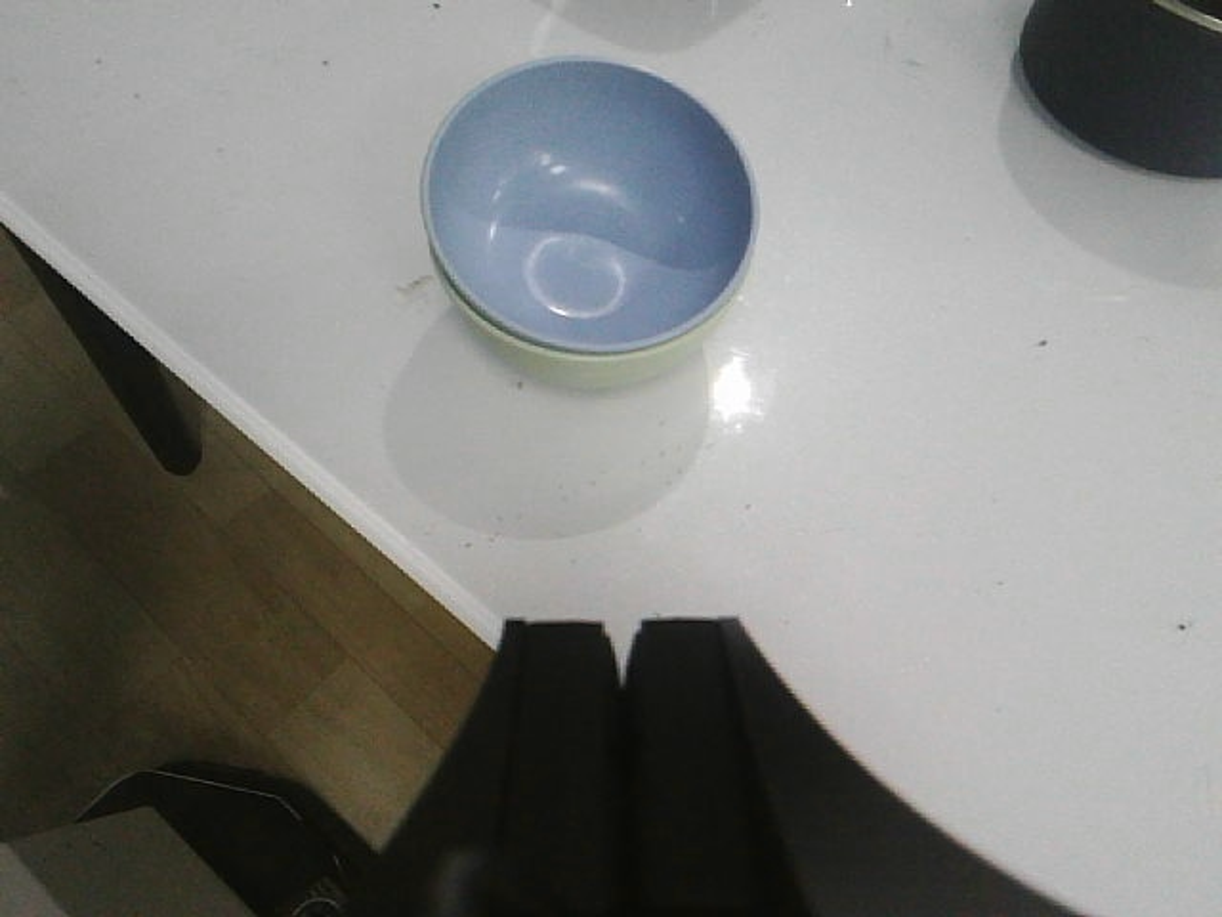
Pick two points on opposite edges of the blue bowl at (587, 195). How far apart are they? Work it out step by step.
Actual size: about 13.3 cm
Opposite edges: (424, 174), (750, 239)
Apparent size = sqrt((750 - 424)^2 + (239 - 174)^2) = 332 px
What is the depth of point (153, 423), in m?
1.09
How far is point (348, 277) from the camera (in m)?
0.44
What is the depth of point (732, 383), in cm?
42.3
